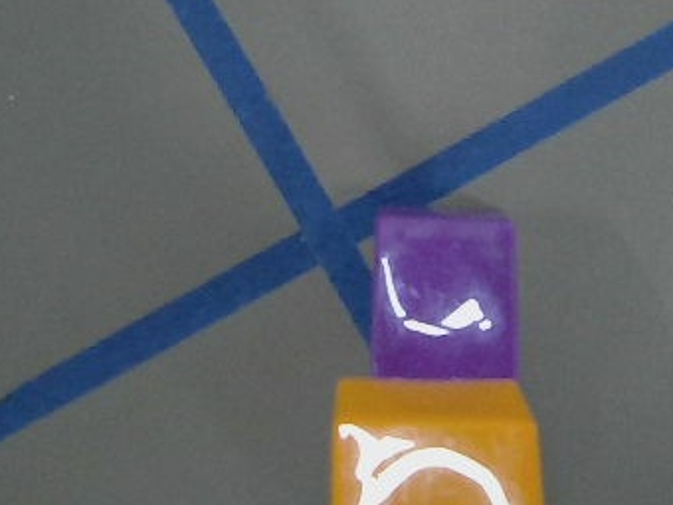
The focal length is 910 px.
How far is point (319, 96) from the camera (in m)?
0.22
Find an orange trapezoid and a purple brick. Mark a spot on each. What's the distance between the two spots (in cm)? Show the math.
Orange trapezoid: at (434, 484), depth ~ 14.1 cm
Purple brick: at (448, 292), depth ~ 19.5 cm
Difference across the image ~ 2.1 cm
Depth difference = 19.5 - 14.1 = 5.4 cm
Distance = sqrt(difference across the image**2 + depth difference**2) = sqrt(2.1**2 + 5.4**2) = 5.8 cm
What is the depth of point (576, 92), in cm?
21.9
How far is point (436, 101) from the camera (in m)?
0.22
